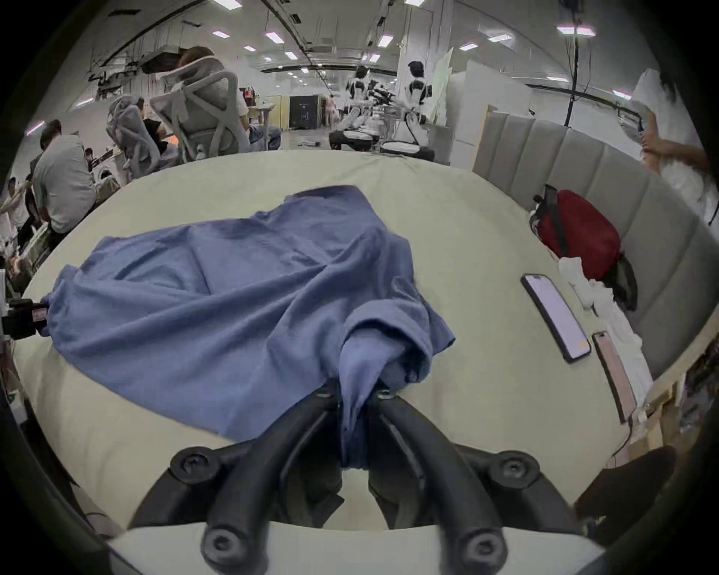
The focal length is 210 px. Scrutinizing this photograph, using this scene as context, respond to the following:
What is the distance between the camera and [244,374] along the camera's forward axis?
0.447ft

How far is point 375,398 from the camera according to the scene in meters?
0.084

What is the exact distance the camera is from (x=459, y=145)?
2.226 m

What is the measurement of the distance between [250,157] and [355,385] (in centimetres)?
95.1

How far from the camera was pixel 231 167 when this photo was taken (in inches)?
22.62

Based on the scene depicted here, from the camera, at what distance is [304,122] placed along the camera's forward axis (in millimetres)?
5158

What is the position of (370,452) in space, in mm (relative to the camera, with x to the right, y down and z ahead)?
(5, 72, 75)

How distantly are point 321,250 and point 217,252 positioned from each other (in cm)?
12.9

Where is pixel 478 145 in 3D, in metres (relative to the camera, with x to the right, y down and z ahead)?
(0.581, -0.701, 0.787)

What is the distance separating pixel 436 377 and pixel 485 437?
0.071 meters

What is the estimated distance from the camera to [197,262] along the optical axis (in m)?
0.204

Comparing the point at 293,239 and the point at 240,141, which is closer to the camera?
the point at 293,239

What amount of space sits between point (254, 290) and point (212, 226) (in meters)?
0.162

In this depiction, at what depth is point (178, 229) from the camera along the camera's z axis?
0.229 meters

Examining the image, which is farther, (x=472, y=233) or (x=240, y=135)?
(x=240, y=135)

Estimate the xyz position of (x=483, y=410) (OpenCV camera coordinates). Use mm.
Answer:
(107, 106, 145)

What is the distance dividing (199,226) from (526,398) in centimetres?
45.5

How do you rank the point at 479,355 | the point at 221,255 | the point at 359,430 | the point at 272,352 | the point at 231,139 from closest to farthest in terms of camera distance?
the point at 359,430
the point at 272,352
the point at 479,355
the point at 221,255
the point at 231,139

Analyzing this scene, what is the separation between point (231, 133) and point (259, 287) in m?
1.189

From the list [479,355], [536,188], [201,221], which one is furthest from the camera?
[536,188]

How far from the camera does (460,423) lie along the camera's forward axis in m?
0.137

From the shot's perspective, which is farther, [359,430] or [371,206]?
[371,206]

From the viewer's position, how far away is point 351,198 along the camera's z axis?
36.7 cm
